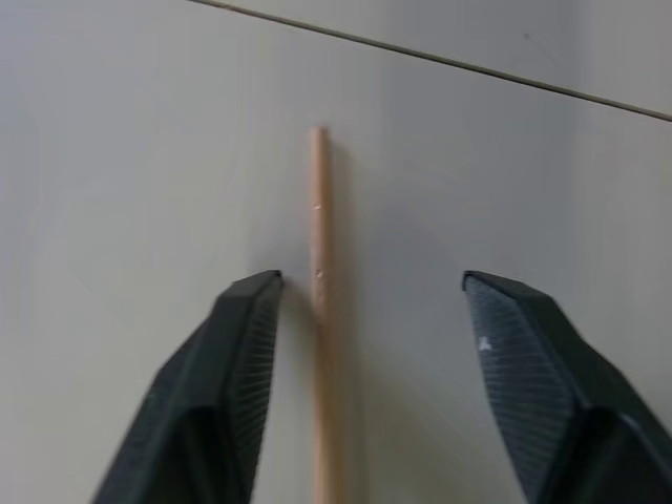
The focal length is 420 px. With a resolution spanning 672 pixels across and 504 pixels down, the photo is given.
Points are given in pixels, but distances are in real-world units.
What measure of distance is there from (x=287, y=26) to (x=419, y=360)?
9.9cm

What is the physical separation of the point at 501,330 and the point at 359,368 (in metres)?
0.037

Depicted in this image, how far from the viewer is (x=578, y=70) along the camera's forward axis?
125 mm

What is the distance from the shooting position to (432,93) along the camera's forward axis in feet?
0.390

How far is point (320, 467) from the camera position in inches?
3.79

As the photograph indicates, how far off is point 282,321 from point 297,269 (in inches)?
0.53

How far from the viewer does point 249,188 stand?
10.7 cm

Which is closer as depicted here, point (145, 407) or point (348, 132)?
point (145, 407)

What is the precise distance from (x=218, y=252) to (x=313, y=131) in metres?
0.041

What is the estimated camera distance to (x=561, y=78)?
124 millimetres

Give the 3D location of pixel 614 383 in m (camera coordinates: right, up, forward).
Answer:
(0.043, -0.020, 0.063)

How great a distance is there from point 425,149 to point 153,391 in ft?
0.295

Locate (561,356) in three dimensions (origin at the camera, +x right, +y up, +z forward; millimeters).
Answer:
(36, -17, 66)

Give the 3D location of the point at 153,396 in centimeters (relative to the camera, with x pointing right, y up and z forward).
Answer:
(-2.9, -2.3, 6.5)

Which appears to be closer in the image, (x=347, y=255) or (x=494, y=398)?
(x=494, y=398)

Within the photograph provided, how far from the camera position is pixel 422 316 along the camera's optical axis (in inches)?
4.15

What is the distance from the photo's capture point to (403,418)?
3.95 inches

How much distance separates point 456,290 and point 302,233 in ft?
0.139

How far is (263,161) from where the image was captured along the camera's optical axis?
0.356ft

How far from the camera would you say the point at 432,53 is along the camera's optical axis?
0.121 m
